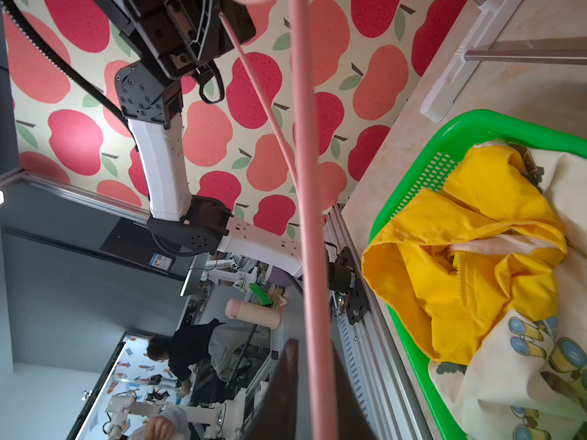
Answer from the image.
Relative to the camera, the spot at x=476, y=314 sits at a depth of 226 millimeters.
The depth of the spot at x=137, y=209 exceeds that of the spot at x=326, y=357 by 770 millimeters.
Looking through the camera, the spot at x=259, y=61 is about 638 millimeters away.
